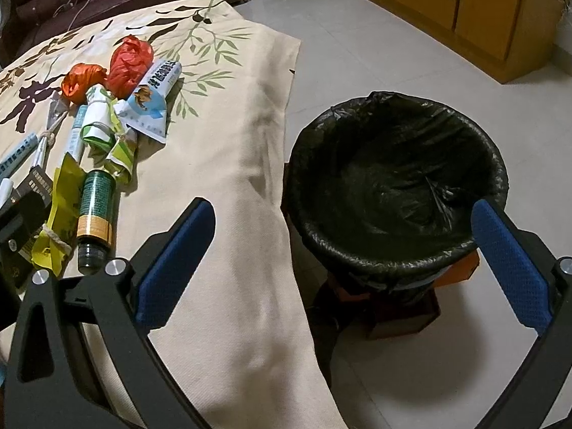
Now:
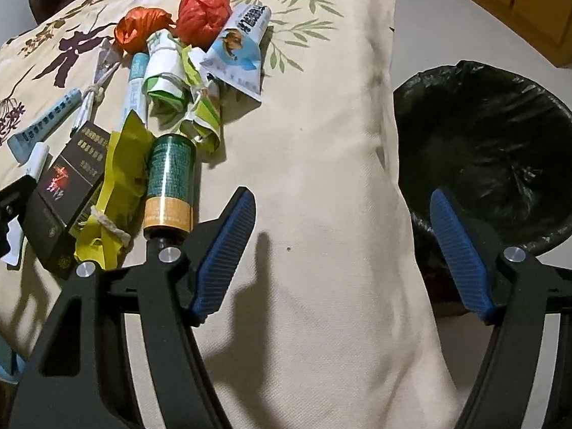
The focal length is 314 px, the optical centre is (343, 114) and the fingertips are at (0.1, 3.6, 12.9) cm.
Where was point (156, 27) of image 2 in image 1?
[94, 80]
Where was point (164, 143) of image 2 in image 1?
[91, 176]
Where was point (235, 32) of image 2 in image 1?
[145, 87]
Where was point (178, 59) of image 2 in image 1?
[106, 110]
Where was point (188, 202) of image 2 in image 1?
[107, 219]
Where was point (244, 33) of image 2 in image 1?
[153, 88]
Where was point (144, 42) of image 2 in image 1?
[84, 95]
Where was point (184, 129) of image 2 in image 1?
[107, 166]
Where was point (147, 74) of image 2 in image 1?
[83, 123]
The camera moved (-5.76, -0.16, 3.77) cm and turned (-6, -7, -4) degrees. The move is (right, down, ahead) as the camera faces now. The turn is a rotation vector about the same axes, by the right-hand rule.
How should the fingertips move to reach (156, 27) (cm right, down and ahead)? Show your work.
In image 1: (94, 80)
Lens distortion: too large to triangulate
Depth ≈ 23.3 cm
Right of the camera ≈ -16.5 cm
Down from the camera ≈ -7.7 cm
From the fingertips = (right, down, depth) − fingertips = (-16.5, -7.7, 23.3) − (0.1, 3.6, 12.9) = (-16.6, -11.3, 10.4) cm
Would the fingertips close on that exact spot? no
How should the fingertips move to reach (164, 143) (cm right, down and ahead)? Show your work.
In image 1: (91, 176)
Lens distortion: too large to triangulate
Depth ≈ 13.7 cm
Right of the camera ≈ -8.9 cm
Down from the camera ≈ 1.5 cm
From the fingertips = (right, down, depth) − fingertips = (-8.9, 1.5, 13.7) − (0.1, 3.6, 12.9) = (-9.0, -2.1, 0.8) cm
Would the fingertips close on that exact spot? no
